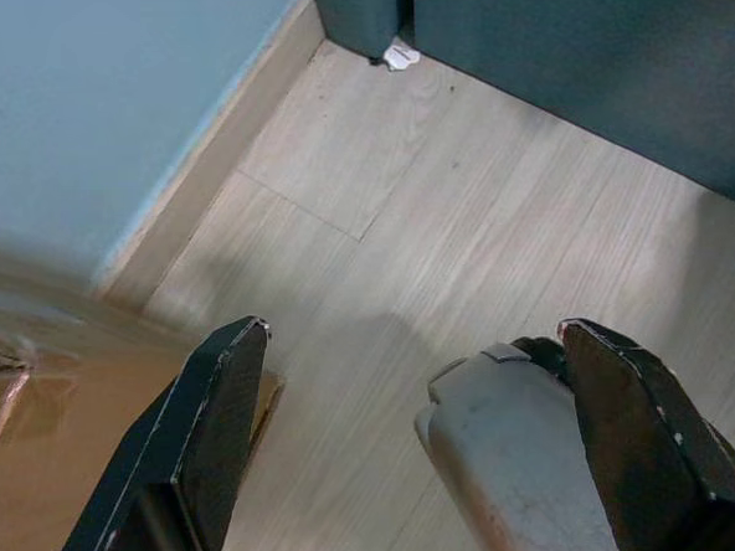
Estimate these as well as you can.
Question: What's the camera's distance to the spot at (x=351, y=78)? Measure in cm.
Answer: 61.9 cm

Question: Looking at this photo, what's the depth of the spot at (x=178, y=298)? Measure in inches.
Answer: 22.6 in

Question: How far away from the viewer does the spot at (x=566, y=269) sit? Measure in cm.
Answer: 52.5 cm

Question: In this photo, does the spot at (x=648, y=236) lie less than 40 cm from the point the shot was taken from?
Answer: no

